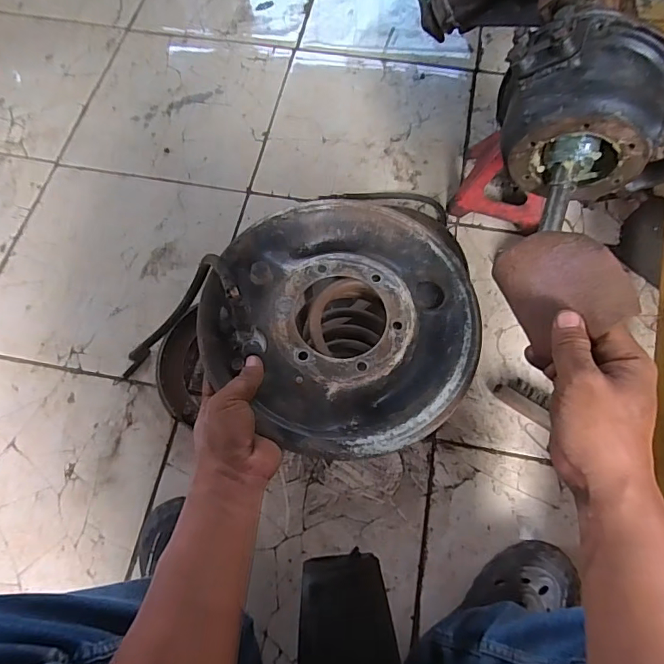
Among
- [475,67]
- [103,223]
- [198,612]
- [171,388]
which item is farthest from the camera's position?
[475,67]

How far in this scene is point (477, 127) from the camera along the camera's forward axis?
3.091 feet

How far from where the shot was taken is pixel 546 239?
1.162ft

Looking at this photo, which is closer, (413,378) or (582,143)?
(413,378)

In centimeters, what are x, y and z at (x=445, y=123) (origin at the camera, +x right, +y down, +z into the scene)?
(23.2, -42.8, 94.6)

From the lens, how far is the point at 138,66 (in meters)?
1.017

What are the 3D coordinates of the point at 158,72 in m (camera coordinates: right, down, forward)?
(-0.379, -0.567, 1.010)

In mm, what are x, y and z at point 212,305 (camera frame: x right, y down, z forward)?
(-117, -26, 451)

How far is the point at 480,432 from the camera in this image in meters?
0.729

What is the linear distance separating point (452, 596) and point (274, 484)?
29.6 cm

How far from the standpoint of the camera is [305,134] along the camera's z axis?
37.26 inches

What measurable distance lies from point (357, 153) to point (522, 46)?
45.9cm

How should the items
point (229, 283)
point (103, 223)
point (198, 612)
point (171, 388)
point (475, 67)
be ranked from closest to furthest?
point (198, 612) → point (229, 283) → point (171, 388) → point (103, 223) → point (475, 67)

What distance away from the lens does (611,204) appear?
869 mm

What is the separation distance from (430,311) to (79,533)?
60.7cm

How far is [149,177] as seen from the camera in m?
0.911

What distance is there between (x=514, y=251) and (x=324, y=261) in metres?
0.194

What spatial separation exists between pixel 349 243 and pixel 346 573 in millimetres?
362

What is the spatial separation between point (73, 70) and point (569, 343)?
1159 millimetres

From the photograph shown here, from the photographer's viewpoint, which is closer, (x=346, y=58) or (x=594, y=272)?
(x=594, y=272)

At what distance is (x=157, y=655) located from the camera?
28.7 cm

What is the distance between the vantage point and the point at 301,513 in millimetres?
689

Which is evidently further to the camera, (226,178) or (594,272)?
(226,178)
